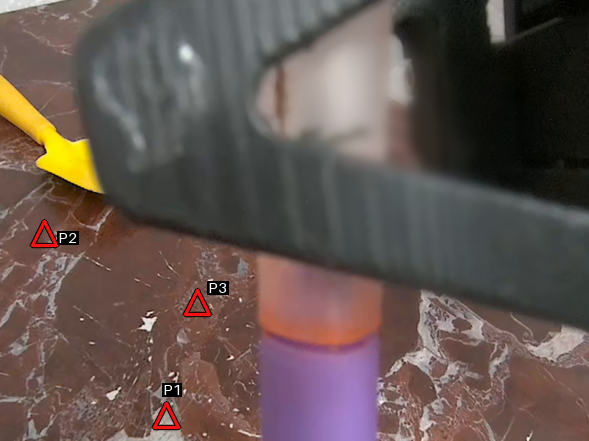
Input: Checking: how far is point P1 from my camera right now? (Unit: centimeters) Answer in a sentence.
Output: In camera coordinates, point P1 has a depth of 27.2 centimeters.
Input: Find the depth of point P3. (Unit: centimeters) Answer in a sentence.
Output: Looking through the camera, point P3 is about 33.6 centimeters away.
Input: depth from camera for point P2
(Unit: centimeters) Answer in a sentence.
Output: The distance between the lens and point P2 is 36.0 centimeters.
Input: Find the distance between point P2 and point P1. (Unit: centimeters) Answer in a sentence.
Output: In the real scene, point P2 and point P1 are separated by 15.9 centimeters, point to point.
